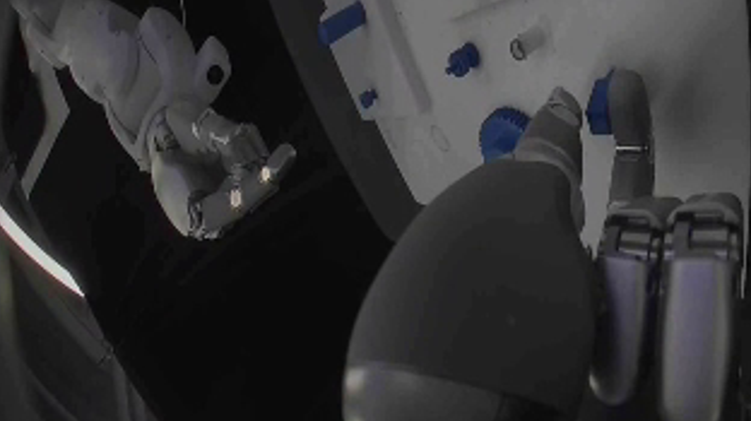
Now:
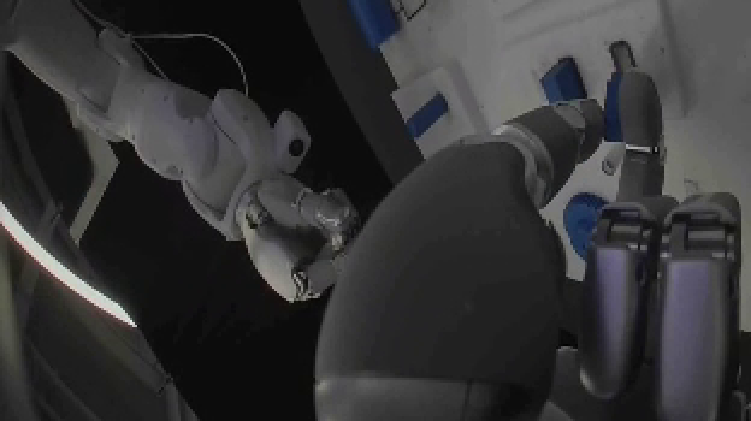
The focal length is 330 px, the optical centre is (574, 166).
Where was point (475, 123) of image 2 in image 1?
[391, 34]
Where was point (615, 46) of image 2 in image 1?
out of view
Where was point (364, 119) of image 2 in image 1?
[303, 62]
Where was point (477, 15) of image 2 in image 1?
out of view
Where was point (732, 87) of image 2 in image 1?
out of view
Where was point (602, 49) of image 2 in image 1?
out of view
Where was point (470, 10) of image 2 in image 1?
out of view
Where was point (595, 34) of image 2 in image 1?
out of view
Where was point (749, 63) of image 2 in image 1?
out of view
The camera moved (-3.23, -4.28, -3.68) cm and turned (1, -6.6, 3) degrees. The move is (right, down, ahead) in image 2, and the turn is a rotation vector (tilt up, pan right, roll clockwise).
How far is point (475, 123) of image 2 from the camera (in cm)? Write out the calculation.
In image 1: (391, 34)
Lens distortion: too large to triangulate
Depth ≈ 27.6 cm
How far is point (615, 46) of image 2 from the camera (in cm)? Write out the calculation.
In image 1: out of view, so can't triangulate
Depth ≈ 15.6 cm
